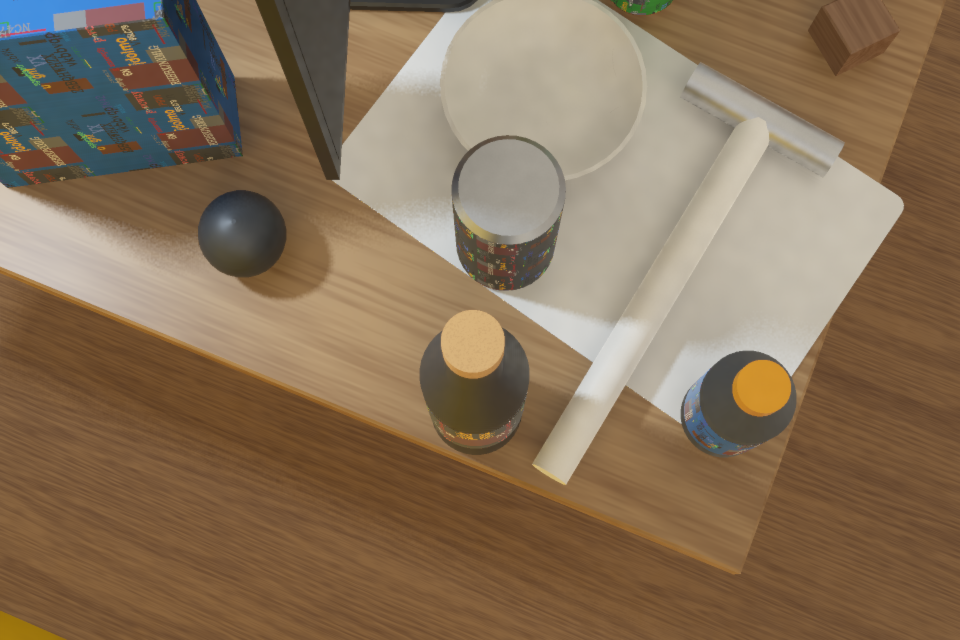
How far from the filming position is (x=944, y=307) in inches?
56.25

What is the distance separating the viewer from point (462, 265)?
2.649 ft

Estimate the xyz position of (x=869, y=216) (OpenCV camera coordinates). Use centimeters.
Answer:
(26.2, -7.0, 82.2)

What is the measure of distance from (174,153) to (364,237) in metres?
0.137

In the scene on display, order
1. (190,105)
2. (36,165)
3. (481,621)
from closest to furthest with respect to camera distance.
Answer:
(190,105), (36,165), (481,621)

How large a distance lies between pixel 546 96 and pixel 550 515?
2.170 feet

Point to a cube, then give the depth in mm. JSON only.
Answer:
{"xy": [852, 32], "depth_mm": 810}

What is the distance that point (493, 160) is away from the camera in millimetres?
703

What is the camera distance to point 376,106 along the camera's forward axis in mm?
840

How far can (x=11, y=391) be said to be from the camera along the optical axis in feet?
4.636

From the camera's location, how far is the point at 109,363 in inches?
55.88

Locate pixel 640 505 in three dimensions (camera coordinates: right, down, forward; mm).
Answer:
(103, 119, 783)

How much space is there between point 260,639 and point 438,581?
0.207 meters

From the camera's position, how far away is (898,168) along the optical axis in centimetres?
146.5

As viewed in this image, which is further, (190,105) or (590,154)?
(590,154)

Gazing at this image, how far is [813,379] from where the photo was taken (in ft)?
4.632

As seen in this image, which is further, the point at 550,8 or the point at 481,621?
the point at 481,621

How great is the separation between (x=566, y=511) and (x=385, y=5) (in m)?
0.709

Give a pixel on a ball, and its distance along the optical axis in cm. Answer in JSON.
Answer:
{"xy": [242, 233], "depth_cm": 76.5}
